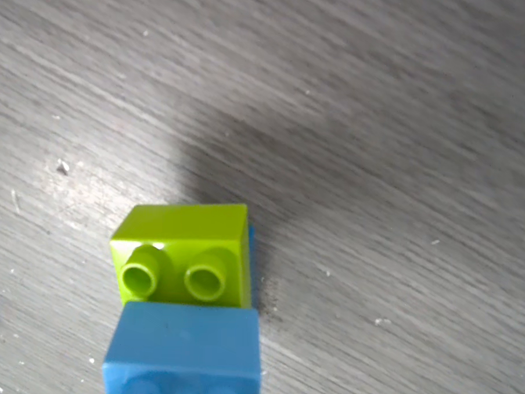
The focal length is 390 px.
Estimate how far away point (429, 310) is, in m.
0.125
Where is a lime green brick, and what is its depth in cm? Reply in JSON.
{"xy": [179, 236], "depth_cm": 8.5}
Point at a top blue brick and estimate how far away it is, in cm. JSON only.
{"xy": [182, 344], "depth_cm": 7.8}
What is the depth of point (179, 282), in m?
0.087
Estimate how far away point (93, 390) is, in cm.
17.7
